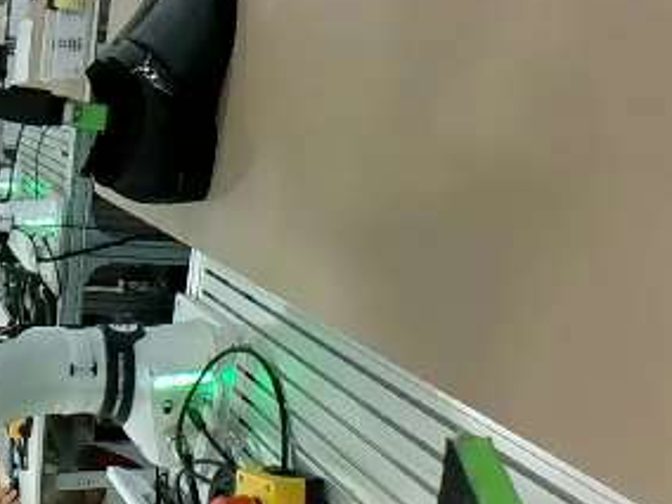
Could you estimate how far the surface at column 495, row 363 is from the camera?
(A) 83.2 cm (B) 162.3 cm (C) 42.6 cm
C
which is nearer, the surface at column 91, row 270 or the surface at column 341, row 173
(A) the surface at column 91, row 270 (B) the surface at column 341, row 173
B
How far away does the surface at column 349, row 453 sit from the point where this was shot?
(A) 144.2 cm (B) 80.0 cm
B
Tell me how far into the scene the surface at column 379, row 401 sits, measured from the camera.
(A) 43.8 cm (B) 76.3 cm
B
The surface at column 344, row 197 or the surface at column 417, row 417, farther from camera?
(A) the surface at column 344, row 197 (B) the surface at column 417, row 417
B
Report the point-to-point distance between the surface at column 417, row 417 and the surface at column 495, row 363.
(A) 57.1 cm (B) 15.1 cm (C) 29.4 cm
C
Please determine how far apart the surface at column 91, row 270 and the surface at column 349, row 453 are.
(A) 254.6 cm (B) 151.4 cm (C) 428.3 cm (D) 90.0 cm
B
